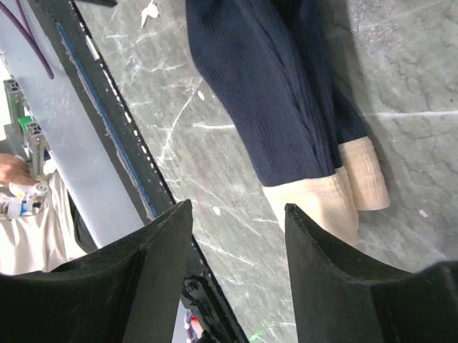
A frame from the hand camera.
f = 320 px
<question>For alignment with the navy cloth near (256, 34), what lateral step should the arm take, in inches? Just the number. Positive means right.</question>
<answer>0.4</answer>
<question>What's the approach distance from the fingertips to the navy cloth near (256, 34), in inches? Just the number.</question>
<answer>2.4</answer>
